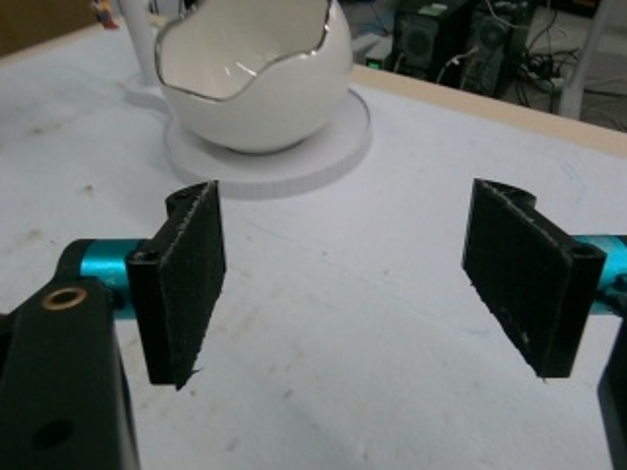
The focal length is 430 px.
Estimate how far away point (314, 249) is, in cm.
25.7
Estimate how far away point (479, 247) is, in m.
0.101
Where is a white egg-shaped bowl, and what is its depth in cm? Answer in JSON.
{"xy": [255, 53], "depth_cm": 34.0}
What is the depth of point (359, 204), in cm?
28.4
